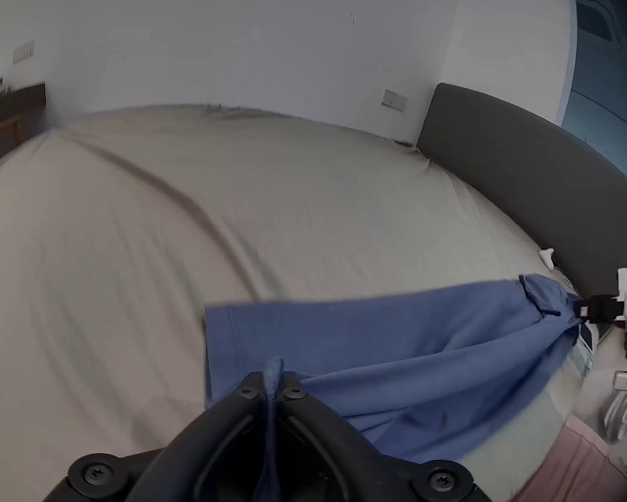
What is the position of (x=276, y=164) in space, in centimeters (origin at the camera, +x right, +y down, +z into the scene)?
(-7.7, -18.8, 50.8)

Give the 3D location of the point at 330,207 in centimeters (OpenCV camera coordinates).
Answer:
(2.8, -7.0, 39.9)

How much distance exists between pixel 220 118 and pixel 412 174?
0.75 m

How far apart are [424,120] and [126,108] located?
1783 millimetres

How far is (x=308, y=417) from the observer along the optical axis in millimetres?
68

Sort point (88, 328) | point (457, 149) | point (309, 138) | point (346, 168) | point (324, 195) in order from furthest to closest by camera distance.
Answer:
point (457, 149) → point (309, 138) → point (346, 168) → point (324, 195) → point (88, 328)

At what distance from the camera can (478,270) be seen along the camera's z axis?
15.31 inches

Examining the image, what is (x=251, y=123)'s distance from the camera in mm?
839

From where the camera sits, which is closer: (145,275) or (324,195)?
(145,275)

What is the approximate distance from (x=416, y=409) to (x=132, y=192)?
42.8cm

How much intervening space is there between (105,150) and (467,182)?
154.4 centimetres

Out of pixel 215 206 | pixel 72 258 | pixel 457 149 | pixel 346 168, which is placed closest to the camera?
pixel 72 258

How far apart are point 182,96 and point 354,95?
939 mm

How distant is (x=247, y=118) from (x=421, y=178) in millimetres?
720

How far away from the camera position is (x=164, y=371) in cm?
13.4

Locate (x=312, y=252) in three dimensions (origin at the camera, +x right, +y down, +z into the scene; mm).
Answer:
(-1, 2, 287)

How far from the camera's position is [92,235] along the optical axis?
205mm

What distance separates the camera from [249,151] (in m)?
0.55

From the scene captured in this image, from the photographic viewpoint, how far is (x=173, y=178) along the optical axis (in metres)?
0.35

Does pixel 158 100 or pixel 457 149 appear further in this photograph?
pixel 457 149

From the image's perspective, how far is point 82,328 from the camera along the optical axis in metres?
0.13

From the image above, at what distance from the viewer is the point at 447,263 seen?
1.208 ft

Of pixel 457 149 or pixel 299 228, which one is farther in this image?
pixel 457 149
